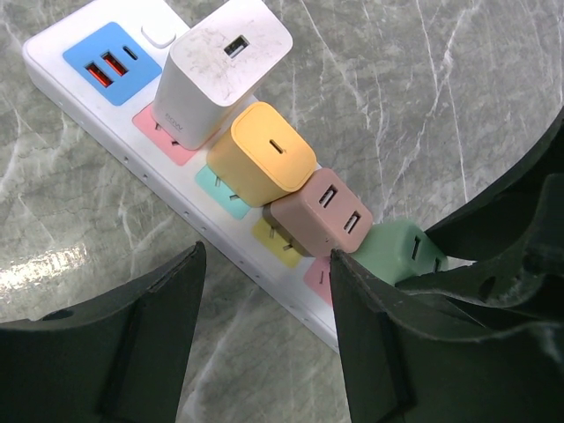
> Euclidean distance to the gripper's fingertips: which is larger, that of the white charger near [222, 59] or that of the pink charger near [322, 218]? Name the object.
white charger
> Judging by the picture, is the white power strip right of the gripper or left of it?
right
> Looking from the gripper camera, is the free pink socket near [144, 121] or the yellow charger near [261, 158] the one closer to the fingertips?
yellow charger
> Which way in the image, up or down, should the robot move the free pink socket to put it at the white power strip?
down
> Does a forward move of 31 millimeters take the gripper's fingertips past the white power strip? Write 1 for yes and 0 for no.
1
